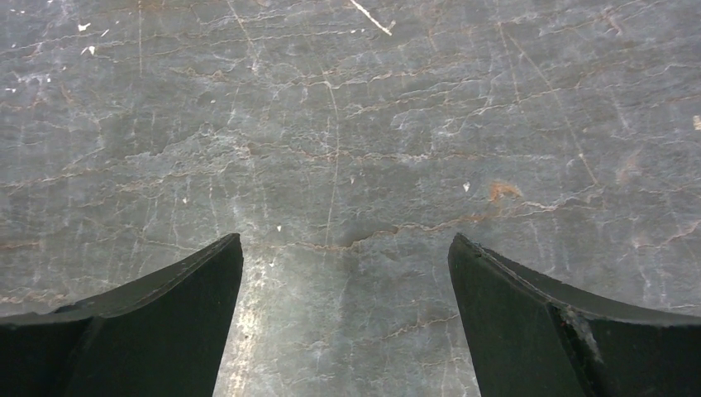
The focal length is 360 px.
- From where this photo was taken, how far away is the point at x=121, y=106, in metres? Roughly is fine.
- 0.27 metres
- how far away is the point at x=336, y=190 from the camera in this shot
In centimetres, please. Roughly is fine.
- 23 centimetres
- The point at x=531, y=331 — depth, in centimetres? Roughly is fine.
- 8 centimetres
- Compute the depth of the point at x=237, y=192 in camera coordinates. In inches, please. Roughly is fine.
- 10 inches
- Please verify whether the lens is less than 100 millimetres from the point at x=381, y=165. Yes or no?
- No
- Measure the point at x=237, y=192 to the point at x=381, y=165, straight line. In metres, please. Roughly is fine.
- 0.10 metres
